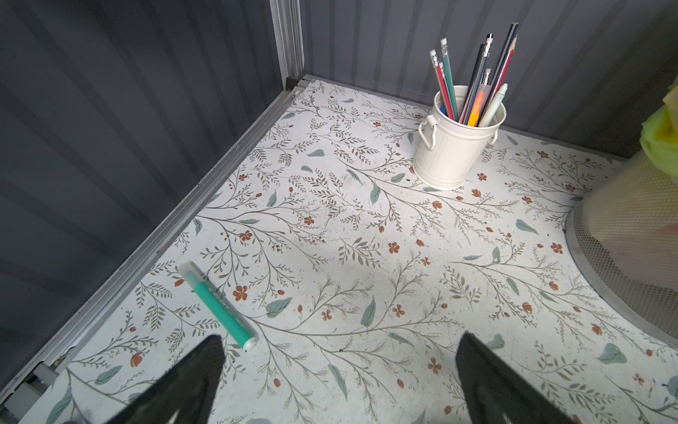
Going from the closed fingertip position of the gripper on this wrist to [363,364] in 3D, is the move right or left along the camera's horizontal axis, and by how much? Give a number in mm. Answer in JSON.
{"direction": "right", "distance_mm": 27}

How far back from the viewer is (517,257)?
13.01 inches

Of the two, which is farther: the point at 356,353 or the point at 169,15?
the point at 169,15

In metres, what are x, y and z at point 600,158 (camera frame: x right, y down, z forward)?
(0.489, -0.093, 0.443)

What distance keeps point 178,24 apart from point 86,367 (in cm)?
40.2

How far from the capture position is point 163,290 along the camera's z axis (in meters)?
0.293

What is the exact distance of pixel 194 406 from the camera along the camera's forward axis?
80mm

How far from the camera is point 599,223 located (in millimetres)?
299

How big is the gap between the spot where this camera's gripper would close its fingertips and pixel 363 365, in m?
0.195

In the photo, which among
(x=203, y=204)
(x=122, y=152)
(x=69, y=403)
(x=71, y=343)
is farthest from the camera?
(x=203, y=204)

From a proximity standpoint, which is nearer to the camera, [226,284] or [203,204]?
[226,284]

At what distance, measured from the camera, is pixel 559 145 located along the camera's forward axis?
0.460 metres

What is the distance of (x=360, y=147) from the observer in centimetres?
44.1

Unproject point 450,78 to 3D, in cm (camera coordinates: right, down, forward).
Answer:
(15.6, -17.4, 33.1)

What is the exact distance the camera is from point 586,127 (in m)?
0.463

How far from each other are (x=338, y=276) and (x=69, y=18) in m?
0.372

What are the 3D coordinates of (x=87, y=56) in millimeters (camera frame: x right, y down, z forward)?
(-265, -152, 249)

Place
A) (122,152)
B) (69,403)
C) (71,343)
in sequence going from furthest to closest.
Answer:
(122,152) > (71,343) > (69,403)

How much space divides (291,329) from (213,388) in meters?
0.197

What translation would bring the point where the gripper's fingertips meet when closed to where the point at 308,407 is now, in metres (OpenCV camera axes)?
(-0.030, 0.132, 0.141)

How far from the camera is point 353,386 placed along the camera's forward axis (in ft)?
0.810

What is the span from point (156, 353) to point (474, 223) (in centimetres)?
43.5

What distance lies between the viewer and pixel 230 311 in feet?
0.911

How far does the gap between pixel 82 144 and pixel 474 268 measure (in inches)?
19.45

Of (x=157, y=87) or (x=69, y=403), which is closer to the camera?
(x=69, y=403)

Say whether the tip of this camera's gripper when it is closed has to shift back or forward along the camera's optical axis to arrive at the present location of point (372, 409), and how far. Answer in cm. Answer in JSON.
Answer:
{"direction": "forward", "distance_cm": 14.2}

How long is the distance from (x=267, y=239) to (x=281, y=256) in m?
0.034
